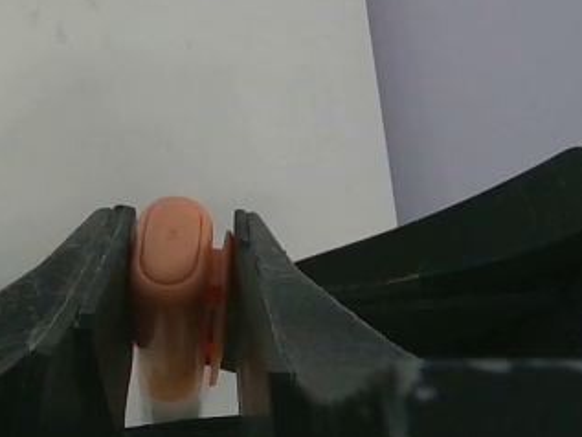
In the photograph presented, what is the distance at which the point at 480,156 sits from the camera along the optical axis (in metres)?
0.754

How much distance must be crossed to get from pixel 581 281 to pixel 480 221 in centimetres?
2.5

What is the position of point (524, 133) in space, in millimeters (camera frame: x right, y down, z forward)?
(228, -86, 732)

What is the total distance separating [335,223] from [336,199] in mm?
22

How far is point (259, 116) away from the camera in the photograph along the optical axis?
48.8cm

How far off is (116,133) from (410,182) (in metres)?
0.494

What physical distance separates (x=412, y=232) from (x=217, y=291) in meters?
0.066

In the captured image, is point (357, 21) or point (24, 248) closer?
point (24, 248)

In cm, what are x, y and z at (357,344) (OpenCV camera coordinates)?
(0.7, 1.4, 8.2)

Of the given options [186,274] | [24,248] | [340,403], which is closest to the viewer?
[340,403]

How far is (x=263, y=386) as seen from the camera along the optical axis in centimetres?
7.5

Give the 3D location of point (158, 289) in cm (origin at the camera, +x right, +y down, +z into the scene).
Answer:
(-2.3, 1.2, 12.2)

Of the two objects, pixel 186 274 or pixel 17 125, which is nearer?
pixel 186 274

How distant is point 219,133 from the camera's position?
43.7cm

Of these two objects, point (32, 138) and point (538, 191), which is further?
point (32, 138)

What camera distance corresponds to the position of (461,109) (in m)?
0.755

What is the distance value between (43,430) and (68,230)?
25.0 centimetres

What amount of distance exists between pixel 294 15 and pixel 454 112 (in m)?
0.262

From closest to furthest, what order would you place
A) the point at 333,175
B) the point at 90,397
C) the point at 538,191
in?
the point at 90,397 < the point at 538,191 < the point at 333,175

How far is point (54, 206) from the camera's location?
0.301 m

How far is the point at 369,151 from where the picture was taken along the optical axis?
2.294 feet

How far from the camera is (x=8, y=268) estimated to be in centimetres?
27.5

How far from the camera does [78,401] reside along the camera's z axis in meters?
0.089
